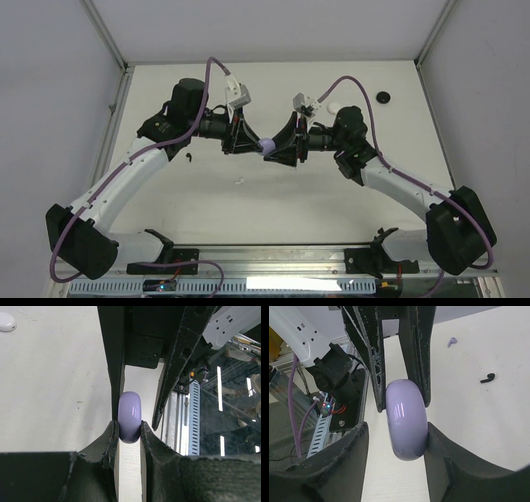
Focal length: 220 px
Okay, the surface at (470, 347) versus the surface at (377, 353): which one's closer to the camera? surface at (377, 353)
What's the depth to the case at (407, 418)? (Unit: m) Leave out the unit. 0.12
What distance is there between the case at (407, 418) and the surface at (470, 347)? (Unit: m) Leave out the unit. 0.48
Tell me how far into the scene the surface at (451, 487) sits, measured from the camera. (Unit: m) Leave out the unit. 0.08
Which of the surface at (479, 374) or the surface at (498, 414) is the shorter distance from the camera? surface at (498, 414)
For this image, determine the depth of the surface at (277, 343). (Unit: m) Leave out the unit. 0.82
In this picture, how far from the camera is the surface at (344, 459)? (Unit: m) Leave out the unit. 0.09
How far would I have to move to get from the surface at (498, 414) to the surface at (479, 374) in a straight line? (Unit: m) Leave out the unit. 0.11
